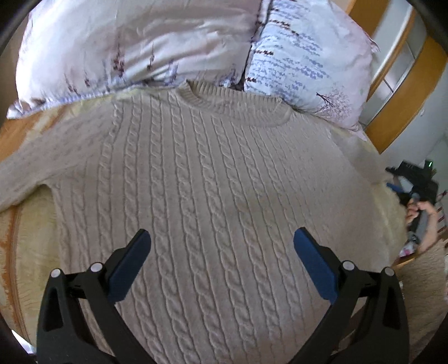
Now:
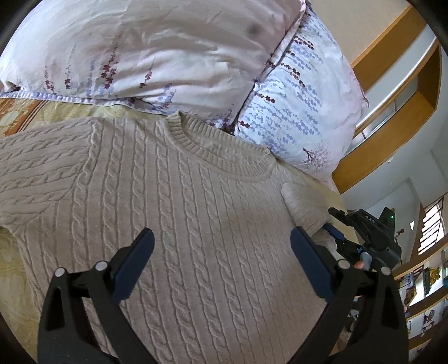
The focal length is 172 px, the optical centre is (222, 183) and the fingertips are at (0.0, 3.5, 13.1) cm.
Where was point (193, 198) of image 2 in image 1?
[206, 140]
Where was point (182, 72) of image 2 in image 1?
[180, 47]
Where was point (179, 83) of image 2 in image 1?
[179, 57]
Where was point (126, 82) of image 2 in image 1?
[135, 68]
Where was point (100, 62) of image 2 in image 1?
[110, 59]
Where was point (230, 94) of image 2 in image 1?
[229, 55]
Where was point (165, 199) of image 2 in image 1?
[180, 143]
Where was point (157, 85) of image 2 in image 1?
[161, 63]
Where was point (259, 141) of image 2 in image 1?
[269, 92]
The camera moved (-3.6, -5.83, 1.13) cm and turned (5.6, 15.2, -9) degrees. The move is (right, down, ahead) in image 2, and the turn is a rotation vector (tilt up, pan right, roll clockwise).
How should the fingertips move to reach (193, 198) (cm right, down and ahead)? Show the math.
Same point in image 1: (206, 140)
Lens distortion: small
Corrected for the turn = (206, 140) rotated by (-5.6, -15.2, 9) degrees = (165, 150)
Disparity in y = 150 - 198 = -48 px
Pixels from centre = 150 - 183 = -33 px
Depth = (focal length · move down - pixels from centre · move ahead) / disparity = (172 · (-5.83) - (-33) · 1.13) / (-48) = (-1002.76 - (-37.29)) / (-48) = -965.47 / (-48) = 20.1 cm
Right of the camera = (x - centre x) · depth / focal length = (193 - 222) · 20.1 / 172 = -3.4 cm
Down from the camera = (y - centre y) · depth / focal length = (198 - 183) · 20.1 / 172 = 1.8 cm
From the fingertips = (right, down, depth) - fingertips = (-3.4, 1.8, 20.1) - (0.0, 3.5, 13.1) = (-3.4, -1.7, 7.0) cm
If I closed now, would that point be between the fingertips? no
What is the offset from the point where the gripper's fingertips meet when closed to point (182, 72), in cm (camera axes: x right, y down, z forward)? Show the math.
Same point in image 1: (180, 47)
Lens distortion: large, but it has little effect on this depth
Corrected for the turn = (180, 47) rotated by (-5.6, -15.2, 9) degrees = (154, 54)
Disparity in x = 154 - 182 = -28 px
Pixels from centre = 154 - 222 = -68 px
Depth = (focal length · move right - pixels from centre · move ahead) / disparity = (172 · (-3.6) - (-68) · 1.13) / (-28) = (-619.2 - (-76.84)) / (-28) = -542.36 / (-28) = 19.4 cm
Right of the camera ≈ -5.4 cm
Down from the camera ≈ -15.1 cm
From the fingertips = (right, down, depth) - fingertips = (-5.4, -15.1, 19.4) - (0.0, 3.5, 13.1) = (-5.4, -18.6, 6.3) cm
If I closed now, would that point be between the fingertips? no
